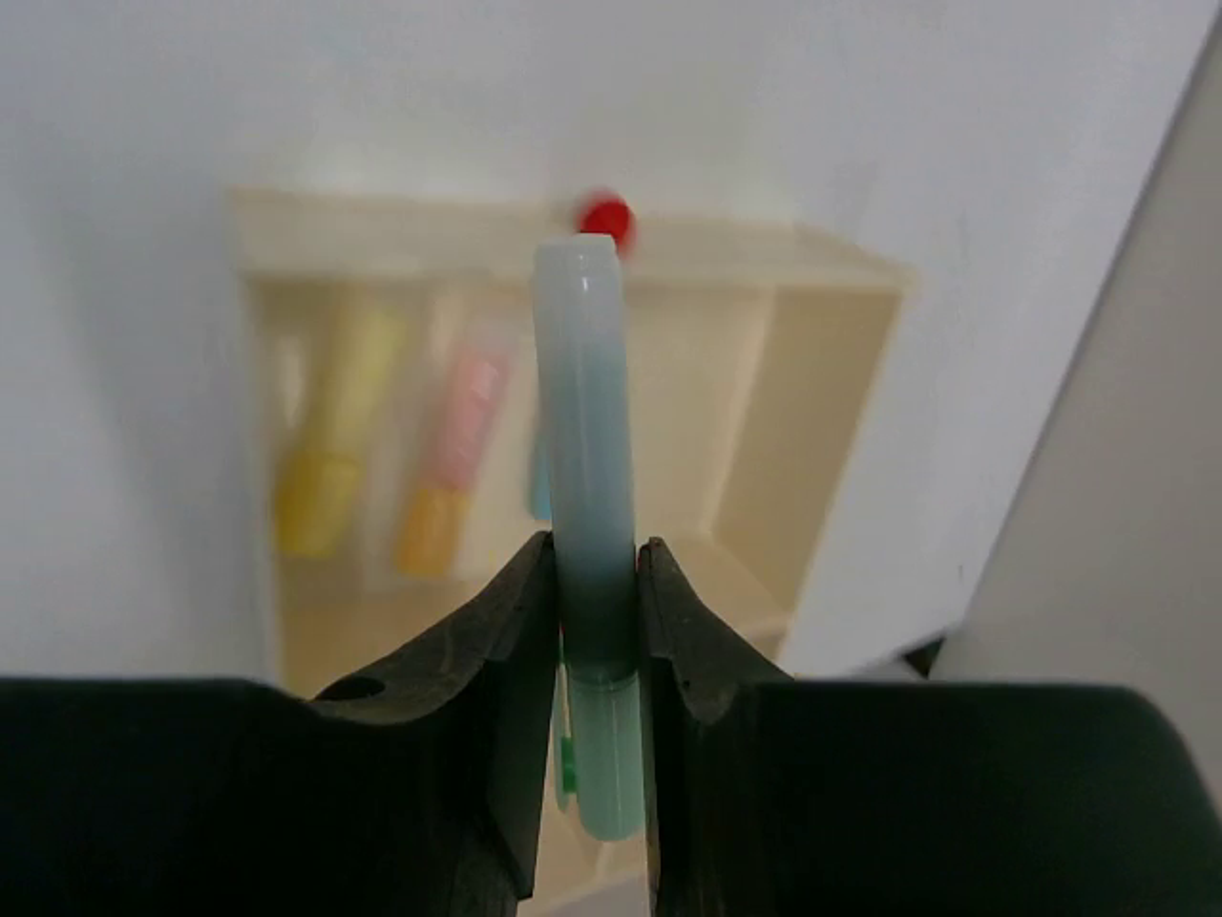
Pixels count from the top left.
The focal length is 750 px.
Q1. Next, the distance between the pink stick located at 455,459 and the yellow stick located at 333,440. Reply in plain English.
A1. It's about 4.9 centimetres.

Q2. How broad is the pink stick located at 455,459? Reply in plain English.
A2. About 2.3 centimetres across.

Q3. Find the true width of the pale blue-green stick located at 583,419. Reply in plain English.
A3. About 1.4 centimetres, judging by the image.

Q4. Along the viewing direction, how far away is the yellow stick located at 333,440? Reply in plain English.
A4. Depth: 27.0 centimetres.

